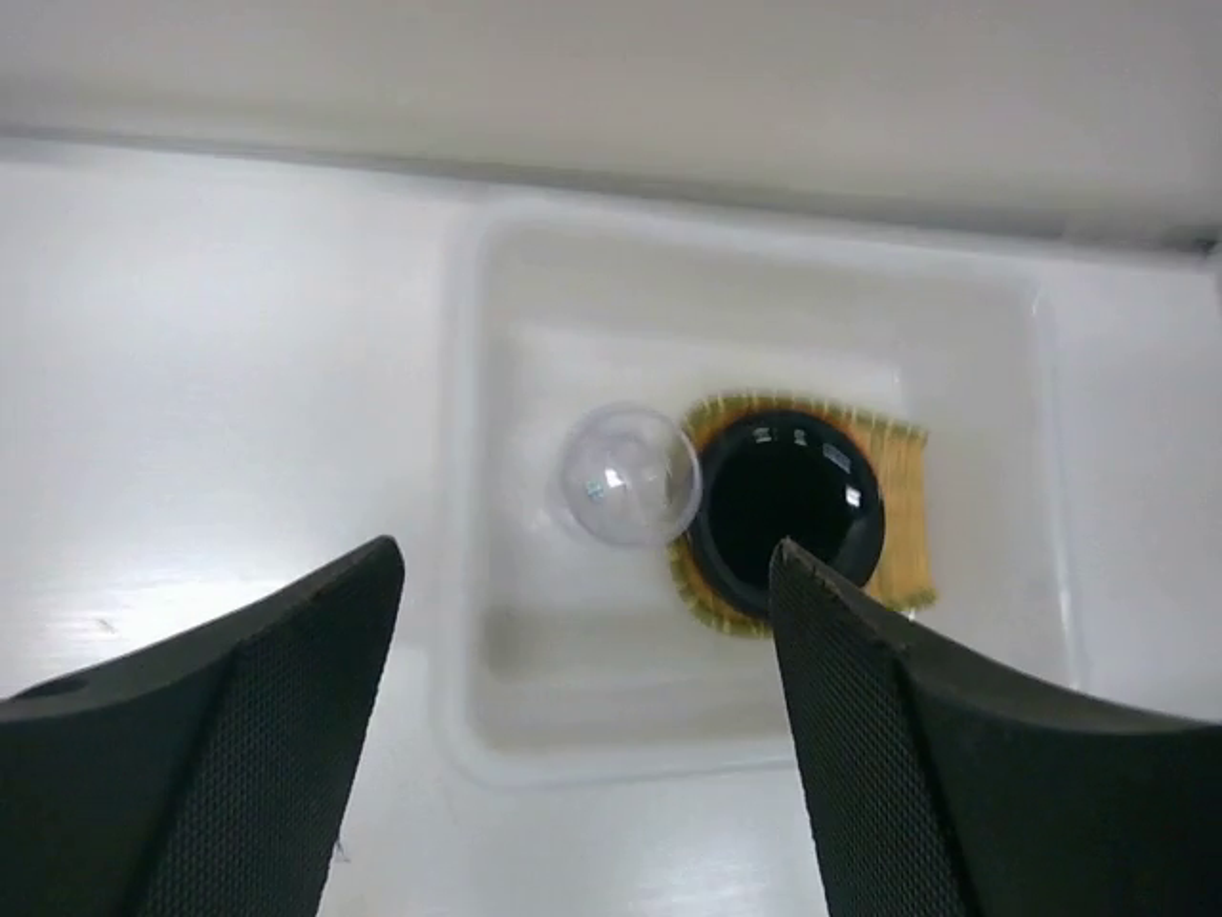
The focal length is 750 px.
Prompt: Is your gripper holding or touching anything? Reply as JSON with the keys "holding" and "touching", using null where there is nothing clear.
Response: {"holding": null, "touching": null}

Prompt: Would the object at column 631, row 476 make it through a 4 cm-wide passage? Answer yes or no.
Response: No

Prompt: What depth would a depth sensor at the camera report for the object at column 631, row 476 (cm)?
Response: 52.3 cm

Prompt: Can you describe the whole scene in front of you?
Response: I'm looking down at a white surface with a shallow whitish tray on it. Inside the tray are a clear, rounded object and a glossy black round object that sits over a tan piece with greenish edges and pale stitch-like marks. My two dark gripper fingers reach in from the bottom corners of the view.

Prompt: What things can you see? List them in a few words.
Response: White tray, clear dome-like object, black round object, tan stitched-looking piece, gripper fingers.

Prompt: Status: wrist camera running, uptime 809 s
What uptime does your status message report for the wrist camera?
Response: The wrist camera's reported uptime is 809 s.

